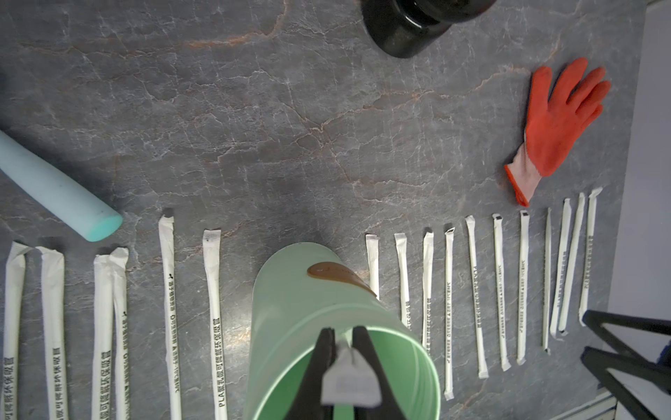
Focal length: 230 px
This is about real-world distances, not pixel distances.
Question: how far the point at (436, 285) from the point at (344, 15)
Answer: About 323 millimeters.

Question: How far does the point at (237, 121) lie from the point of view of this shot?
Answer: About 228 millimeters.

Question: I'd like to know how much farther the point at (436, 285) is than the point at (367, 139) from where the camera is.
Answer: About 49 millimeters.

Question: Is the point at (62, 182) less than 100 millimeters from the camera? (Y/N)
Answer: N.

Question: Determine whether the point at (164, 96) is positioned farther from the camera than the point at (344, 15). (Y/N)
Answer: N.

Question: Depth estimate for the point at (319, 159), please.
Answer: About 256 millimeters.

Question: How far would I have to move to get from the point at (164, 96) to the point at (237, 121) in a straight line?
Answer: About 62 millimeters.

